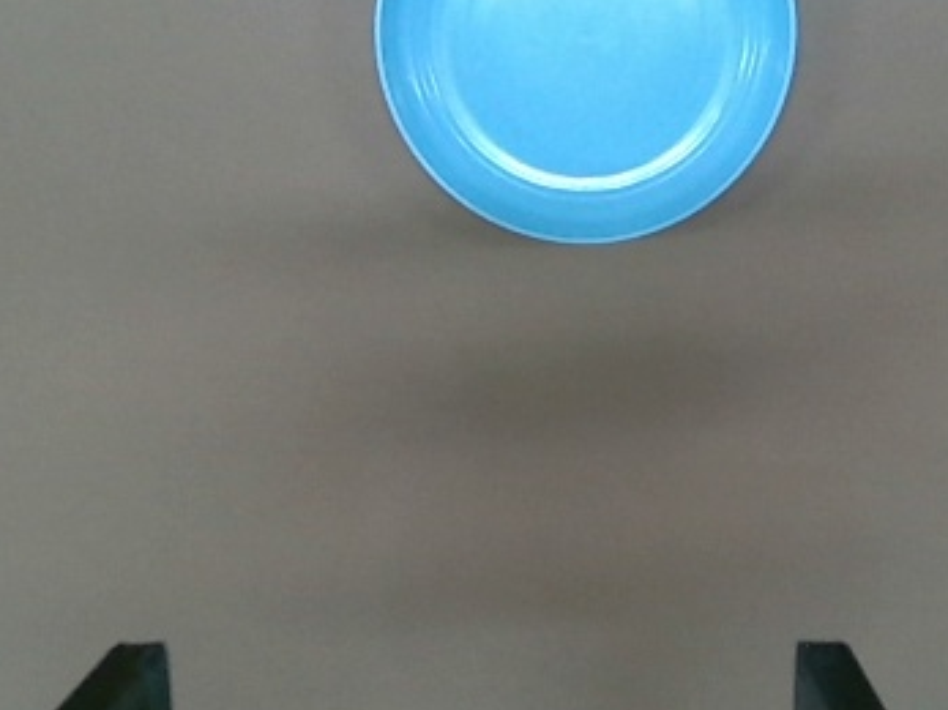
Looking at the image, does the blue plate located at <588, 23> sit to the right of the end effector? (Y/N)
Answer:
Y
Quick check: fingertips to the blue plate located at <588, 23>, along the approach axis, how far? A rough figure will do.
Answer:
About 36 centimeters
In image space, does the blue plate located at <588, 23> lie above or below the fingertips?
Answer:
Above
